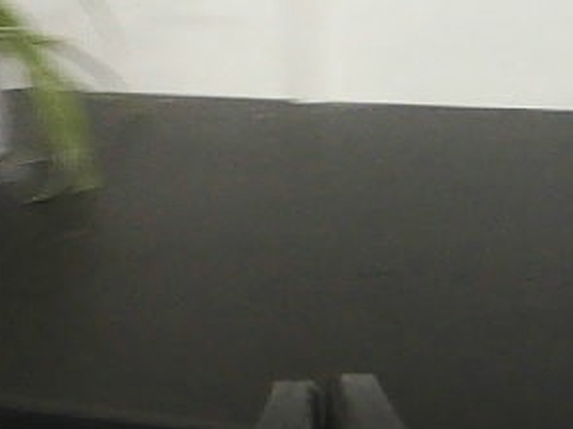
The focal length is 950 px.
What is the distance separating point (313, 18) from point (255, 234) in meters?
0.473

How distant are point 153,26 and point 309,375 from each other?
0.787 m

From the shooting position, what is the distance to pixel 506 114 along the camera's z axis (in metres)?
1.143

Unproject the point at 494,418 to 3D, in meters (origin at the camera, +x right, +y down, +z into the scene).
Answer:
(0.120, 0.118, 0.547)

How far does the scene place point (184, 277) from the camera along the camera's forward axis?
746 millimetres

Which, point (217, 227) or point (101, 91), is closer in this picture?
point (217, 227)

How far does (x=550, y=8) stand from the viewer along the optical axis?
1.116m

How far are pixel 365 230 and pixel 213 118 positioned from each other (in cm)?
41.2

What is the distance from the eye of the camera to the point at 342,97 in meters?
1.233

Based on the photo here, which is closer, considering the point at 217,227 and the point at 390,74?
the point at 217,227

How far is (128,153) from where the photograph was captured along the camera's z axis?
105.5 cm

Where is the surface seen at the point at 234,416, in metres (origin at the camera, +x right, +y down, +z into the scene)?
(-0.031, 0.119, 0.566)

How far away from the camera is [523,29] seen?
1.134 meters

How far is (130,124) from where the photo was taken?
1.168 metres

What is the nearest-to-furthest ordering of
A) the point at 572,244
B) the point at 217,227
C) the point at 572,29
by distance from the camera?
the point at 572,244 < the point at 217,227 < the point at 572,29

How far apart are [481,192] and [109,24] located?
2.071 feet

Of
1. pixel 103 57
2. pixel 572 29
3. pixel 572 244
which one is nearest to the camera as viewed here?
pixel 572 244

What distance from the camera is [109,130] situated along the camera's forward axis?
1.143 meters

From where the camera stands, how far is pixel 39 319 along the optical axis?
69.1 cm

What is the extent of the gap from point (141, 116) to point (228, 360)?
24.71 inches

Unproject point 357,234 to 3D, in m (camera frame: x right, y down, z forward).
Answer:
(0.061, 0.017, 0.810)

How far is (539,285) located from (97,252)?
35.9 cm
